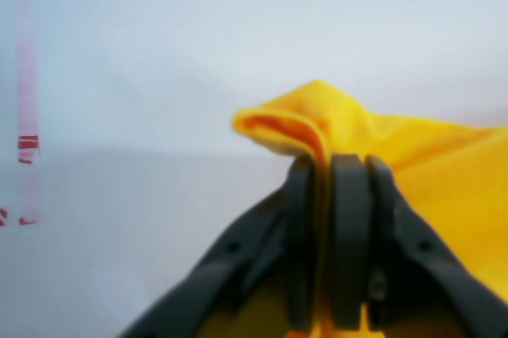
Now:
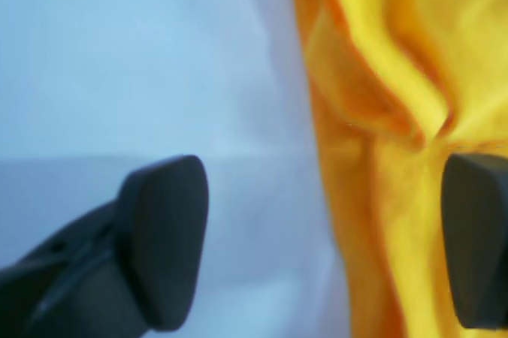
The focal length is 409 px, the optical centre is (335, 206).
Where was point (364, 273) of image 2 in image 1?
out of view
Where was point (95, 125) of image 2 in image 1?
out of view
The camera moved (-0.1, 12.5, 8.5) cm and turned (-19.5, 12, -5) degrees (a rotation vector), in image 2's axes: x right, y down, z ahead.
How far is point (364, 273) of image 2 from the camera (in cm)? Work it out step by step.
In image 1: out of view, so can't triangulate
Depth by eye ≈ 14.2 cm
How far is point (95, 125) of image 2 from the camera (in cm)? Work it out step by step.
In image 1: out of view, so can't triangulate
Depth by eye ≈ 12.0 cm
